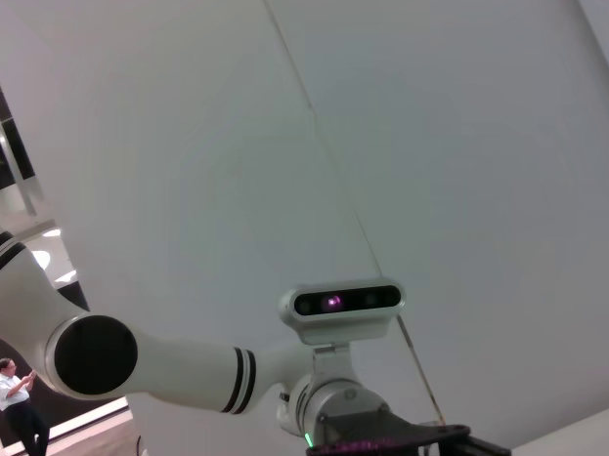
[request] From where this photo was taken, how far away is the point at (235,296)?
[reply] It's roughly 85.4 cm from the lens.
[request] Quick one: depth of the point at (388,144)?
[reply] 86.2 cm, roughly.
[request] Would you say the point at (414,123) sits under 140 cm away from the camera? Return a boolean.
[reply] True
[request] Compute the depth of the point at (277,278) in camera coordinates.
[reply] It's roughly 85.4 cm from the lens.
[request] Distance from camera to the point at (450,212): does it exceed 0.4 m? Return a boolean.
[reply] True
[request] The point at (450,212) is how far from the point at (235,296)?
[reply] I get 33.3 cm.
